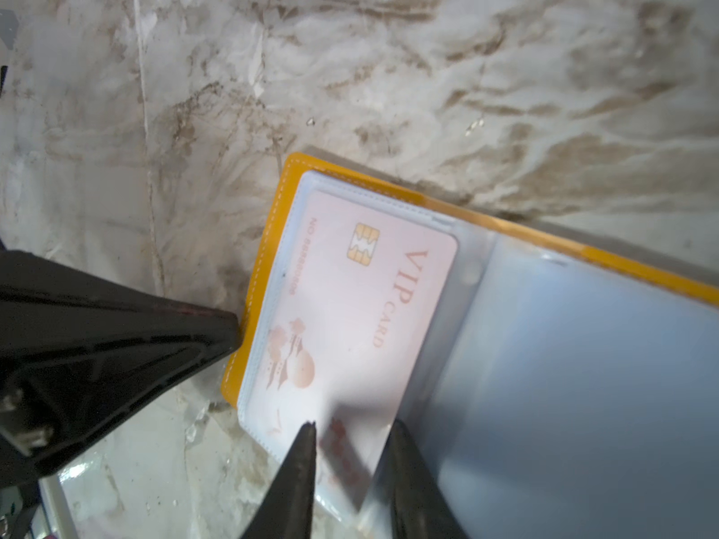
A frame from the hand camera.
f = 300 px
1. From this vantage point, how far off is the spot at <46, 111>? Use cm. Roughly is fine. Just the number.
25
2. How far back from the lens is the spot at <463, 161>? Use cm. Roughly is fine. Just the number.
9
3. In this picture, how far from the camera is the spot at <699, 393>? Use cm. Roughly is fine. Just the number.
6
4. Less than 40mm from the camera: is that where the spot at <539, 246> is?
No.
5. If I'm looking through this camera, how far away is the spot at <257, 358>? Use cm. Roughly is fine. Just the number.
11
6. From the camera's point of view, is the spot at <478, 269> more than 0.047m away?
Yes.
